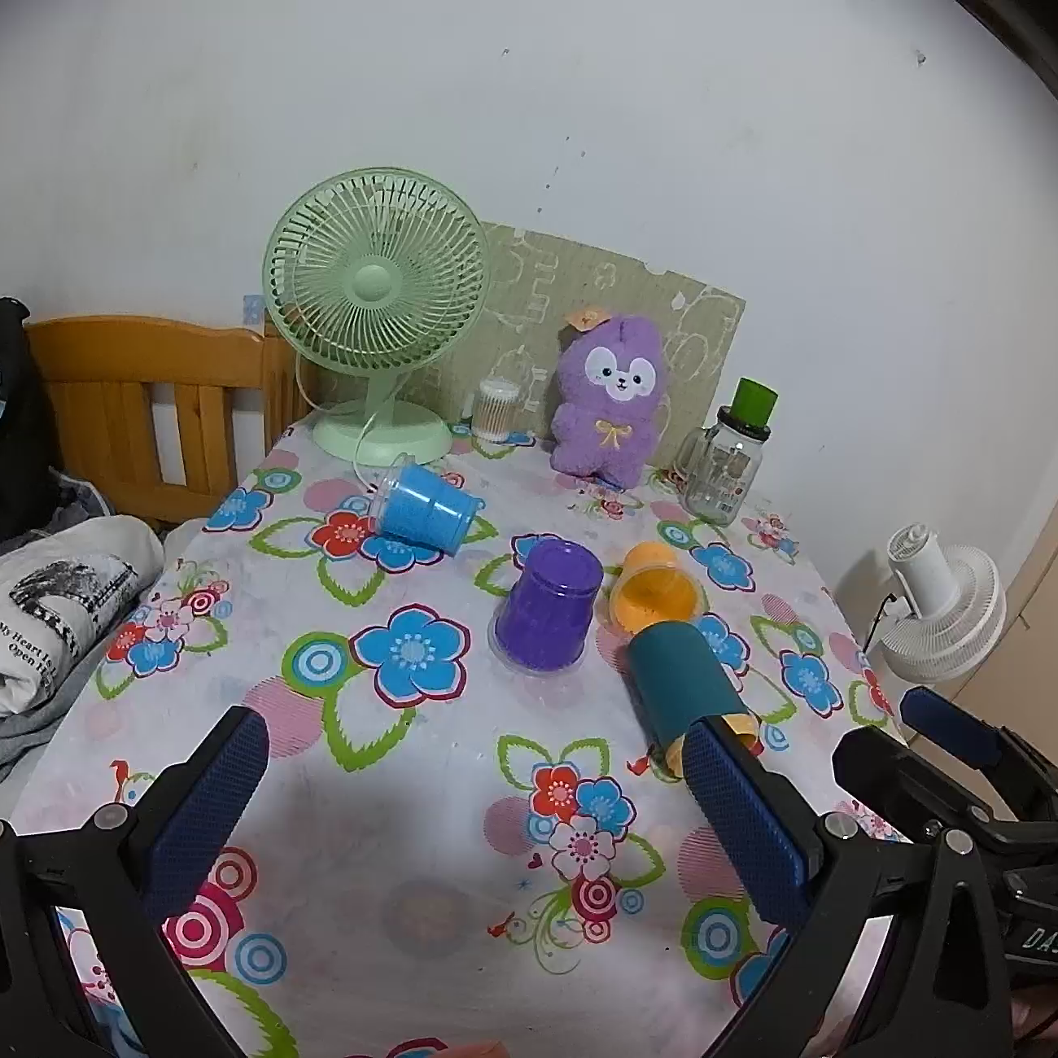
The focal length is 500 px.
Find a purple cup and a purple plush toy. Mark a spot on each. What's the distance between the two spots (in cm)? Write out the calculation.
Purple cup: at (547, 607), depth ~ 32.6 cm
Purple plush toy: at (610, 400), depth ~ 56.5 cm
Offset in the image plane ~ 25.7 cm
Depth offset = 56.5 - 32.6 = 23.9 cm
Distance = sqrt(offset in the image plane**2 + depth offset**2) = sqrt(25.7**2 + 23.9**2) = 35.1 cm
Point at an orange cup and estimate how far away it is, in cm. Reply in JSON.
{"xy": [651, 587], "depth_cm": 41.4}
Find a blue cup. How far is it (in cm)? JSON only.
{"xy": [423, 509], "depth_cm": 41.9}
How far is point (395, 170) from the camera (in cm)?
33.7
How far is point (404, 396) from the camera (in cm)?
68.4
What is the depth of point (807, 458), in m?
0.672
